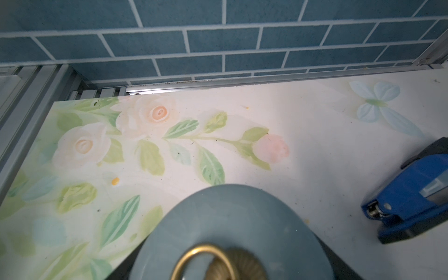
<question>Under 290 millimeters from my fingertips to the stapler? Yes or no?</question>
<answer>Yes.</answer>
